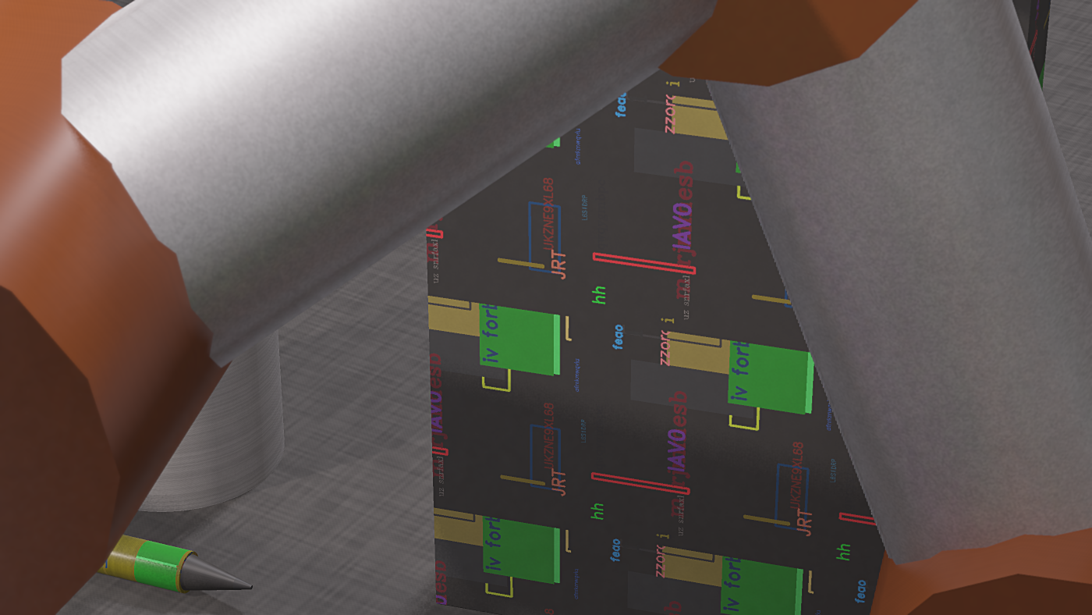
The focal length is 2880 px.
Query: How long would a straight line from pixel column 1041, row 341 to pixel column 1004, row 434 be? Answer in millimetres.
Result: 27 millimetres
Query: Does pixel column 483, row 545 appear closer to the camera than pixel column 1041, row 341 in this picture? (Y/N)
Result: N
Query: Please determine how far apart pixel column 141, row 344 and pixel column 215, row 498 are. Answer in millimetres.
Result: 451 millimetres
